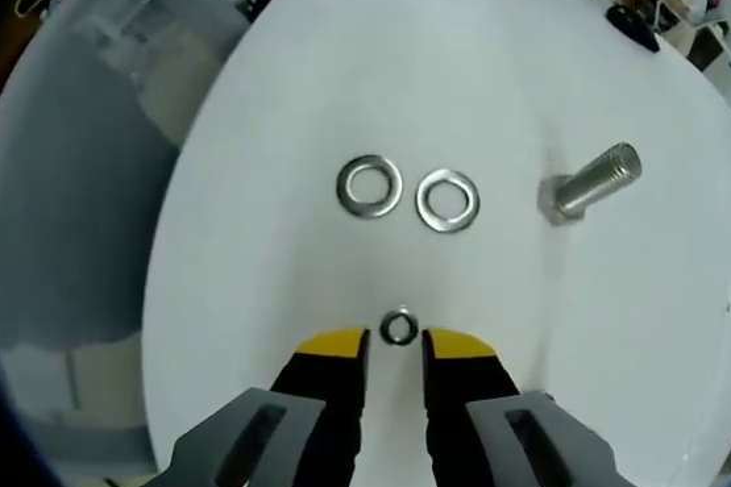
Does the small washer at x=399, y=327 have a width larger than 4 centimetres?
no

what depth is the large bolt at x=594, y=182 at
10.6 centimetres

